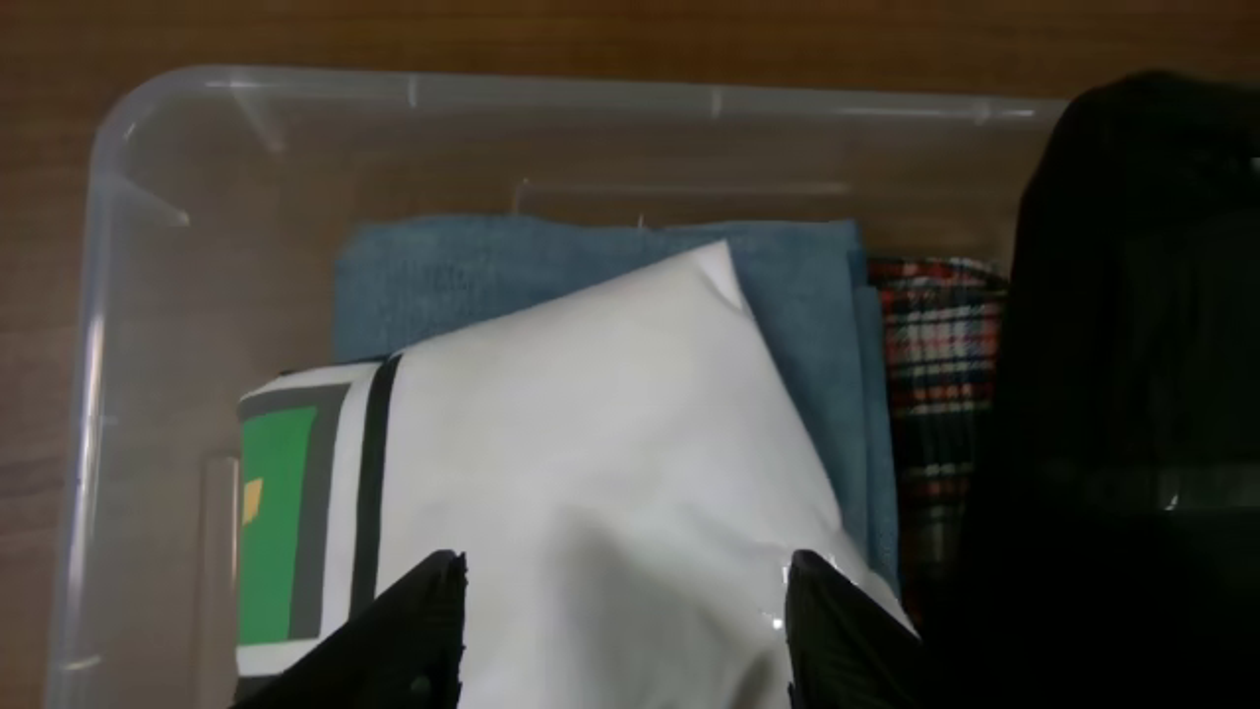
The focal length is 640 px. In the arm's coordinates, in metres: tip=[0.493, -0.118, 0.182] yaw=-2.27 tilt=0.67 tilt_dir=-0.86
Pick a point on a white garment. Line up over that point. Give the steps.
White garment: at (593, 434)
Where the gripper would land: (598, 549)
Gap right in the image ≈ -0.001 m
Gap up in the image ≈ 0.026 m
Image right, in the arm's axes = (cos(yaw), sin(yaw)) = (cos(-2.27), sin(-2.27)) = (-0.644, -0.765)
Image up, in the arm's axes = (-sin(yaw), cos(yaw)) = (0.765, -0.644)
Move = gap right × image right + gap up × image up = -0.001 × (-0.644, -0.765) + 0.026 × (0.765, -0.644) = (0.021, -0.016) m
Goal = tip + move = (0.493, -0.118) + (0.021, -0.016) = (0.514, -0.134) m
Distance to move = √(0.021² + (-0.016)²) = 0.026 m
Lined up to begin with (within 0.02 m)? 0.026 ≥ 0.02, so no
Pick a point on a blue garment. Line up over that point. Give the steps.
Blue garment: at (495, 278)
Where the gripper would land: (598, 549)
Gap right in the image ≈ -0.029 m
Gap up in the image ≈ 0.070 m
Image right, in the arm's axes = (cos(yaw), sin(yaw)) = (cos(-2.27), sin(-2.27)) = (-0.644, -0.765)
Image up, in the arm's axes = (-sin(yaw), cos(yaw)) = (0.765, -0.644)
Move = gap right × image right + gap up × image up = -0.029 × (-0.644, -0.765) + 0.070 × (0.765, -0.644) = (0.072, -0.023) m
Goal = tip + move = (0.493, -0.118) + (0.072, -0.023) = (0.565, -0.141) m
Distance to move = √(0.072² + (-0.023)²) = 0.076 m
Lined up to begin with (within 0.02 m)? 0.076 ≥ 0.02, so no
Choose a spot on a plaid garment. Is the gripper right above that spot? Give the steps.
Plaid garment: at (936, 375)
Where the gripper would land: (598, 549)
Gap right in the image ≈ 0.130 m
Gap up in the image ≈ 0.057 m
Image right, in the arm's axes = (cos(yaw), sin(yaw)) = (cos(-2.27), sin(-2.27)) = (-0.644, -0.765)
Image up, in the arm's axes = (-sin(yaw), cos(yaw)) = (0.765, -0.644)
Move = gap right × image right + gap up × image up = 0.130 × (-0.644, -0.765) + 0.057 × (0.765, -0.644) = (-0.040, -0.136) m
Goal = tip + move = (0.493, -0.118) + (-0.040, -0.136) = (0.453, -0.254) m
Distance to move = √((-0.040)² + (-0.136)²) = 0.142 m
Lined up (within 0.02 m)? 0.142 ≥ 0.02, so no
